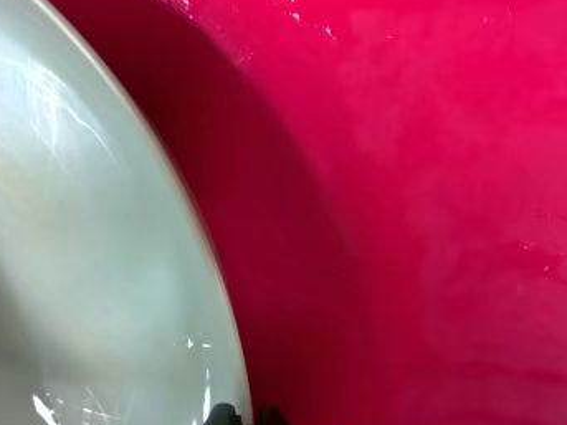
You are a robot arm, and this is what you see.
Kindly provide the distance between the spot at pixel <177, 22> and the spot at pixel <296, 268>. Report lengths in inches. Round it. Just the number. 2
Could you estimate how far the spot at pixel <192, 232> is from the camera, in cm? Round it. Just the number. 9
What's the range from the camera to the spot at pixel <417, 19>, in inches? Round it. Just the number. 3
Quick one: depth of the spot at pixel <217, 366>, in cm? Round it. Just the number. 9
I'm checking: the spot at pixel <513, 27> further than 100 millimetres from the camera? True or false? false
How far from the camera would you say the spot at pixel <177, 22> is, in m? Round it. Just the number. 0.10
